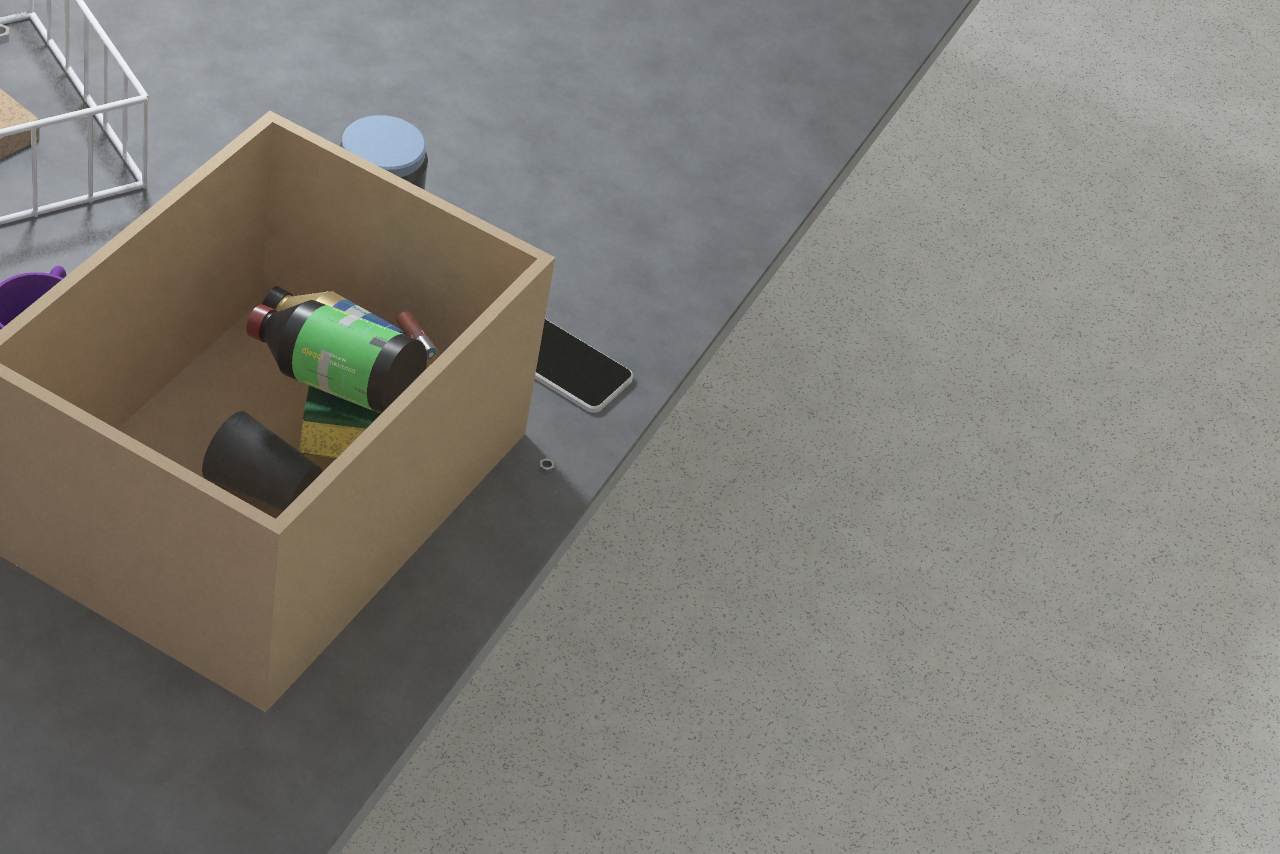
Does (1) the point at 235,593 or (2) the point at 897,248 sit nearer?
(1) the point at 235,593

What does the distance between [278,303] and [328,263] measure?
0.310 feet

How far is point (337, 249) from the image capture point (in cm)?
230.2

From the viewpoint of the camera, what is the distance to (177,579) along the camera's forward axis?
79.71 inches

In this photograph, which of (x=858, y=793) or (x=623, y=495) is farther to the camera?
(x=623, y=495)

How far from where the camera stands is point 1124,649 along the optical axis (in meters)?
3.120

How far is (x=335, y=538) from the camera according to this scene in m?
2.027

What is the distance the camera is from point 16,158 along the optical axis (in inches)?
98.04

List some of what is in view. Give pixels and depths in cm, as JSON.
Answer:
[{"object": "battery", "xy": [416, 332], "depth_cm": 219.7}]

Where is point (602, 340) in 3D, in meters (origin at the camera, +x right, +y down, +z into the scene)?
(-0.036, -0.083, 2.437)

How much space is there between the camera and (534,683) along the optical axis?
294.5 centimetres

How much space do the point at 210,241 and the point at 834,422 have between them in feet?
4.113

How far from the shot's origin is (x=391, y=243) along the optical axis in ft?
7.414

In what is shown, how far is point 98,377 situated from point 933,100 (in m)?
1.936

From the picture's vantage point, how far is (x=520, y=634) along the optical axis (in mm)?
2992

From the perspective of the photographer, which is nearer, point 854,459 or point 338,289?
point 338,289

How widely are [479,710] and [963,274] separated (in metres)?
1.062

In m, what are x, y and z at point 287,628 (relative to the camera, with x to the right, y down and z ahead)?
(-0.281, 0.161, 2.026)
